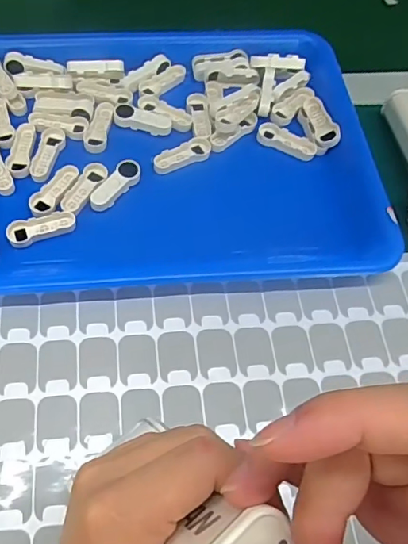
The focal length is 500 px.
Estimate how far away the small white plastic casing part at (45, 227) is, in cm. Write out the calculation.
Opposite edges: (6, 237), (75, 221)
Actual span ≈ 5.3 cm
Span in pixels = sqrt((75 - 6)^2 + (237 - 221)^2) = 71 px
Depth = focal length * actual span / span in pixels = 500 * 5.3 / 71 = 37.3 cm
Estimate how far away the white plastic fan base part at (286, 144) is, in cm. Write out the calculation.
Opposite edges: (258, 130), (317, 152)
Actual span ≈ 5.3 cm
Span in pixels = sqrt((317 - 258)^2 + (152 - 130)^2) = 63 px
Depth = focal length * actual span / span in pixels = 500 * 5.3 / 63 = 42.1 cm
